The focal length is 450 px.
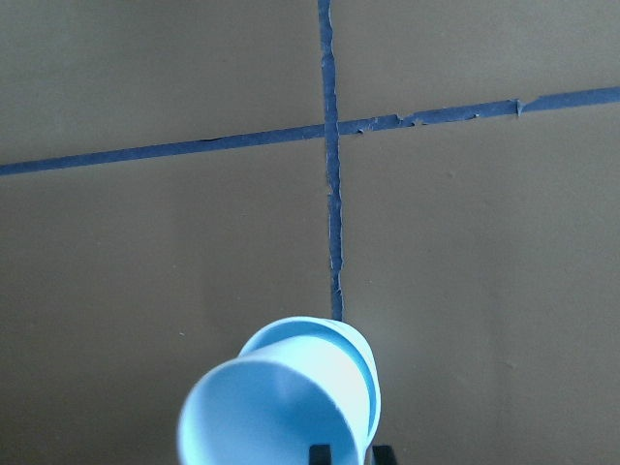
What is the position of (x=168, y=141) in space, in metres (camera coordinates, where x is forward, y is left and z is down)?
(0.360, 0.115, -0.072)

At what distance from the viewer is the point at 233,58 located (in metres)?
0.35

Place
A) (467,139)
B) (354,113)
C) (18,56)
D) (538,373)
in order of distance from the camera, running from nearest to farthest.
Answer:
(538,373)
(467,139)
(354,113)
(18,56)

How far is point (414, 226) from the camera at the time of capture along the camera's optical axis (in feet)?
1.00

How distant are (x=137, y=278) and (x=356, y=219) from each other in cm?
18.0

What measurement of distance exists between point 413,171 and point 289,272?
11.2 centimetres

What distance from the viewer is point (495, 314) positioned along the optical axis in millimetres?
286

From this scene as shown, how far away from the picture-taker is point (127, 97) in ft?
1.23

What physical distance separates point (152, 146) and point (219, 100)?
6.7cm

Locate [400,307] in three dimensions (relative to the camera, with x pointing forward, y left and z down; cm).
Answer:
(30.1, -6.0, 5.1)

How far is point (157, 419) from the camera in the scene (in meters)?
0.34

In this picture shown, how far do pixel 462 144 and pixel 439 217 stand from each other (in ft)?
0.17

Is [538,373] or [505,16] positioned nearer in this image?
[538,373]

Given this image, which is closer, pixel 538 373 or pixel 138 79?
pixel 538 373

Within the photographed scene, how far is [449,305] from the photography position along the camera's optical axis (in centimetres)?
29.3

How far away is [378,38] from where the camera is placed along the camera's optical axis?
325 millimetres

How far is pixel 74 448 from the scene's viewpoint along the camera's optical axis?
352 millimetres

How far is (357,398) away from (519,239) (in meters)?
0.15

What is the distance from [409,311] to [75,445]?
282 mm

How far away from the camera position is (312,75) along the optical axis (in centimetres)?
33.4

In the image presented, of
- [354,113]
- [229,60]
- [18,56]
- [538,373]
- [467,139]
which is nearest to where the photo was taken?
[538,373]

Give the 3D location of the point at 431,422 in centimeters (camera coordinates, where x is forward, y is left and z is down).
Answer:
(28.9, -7.8, 12.4)

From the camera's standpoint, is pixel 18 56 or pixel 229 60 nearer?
pixel 229 60
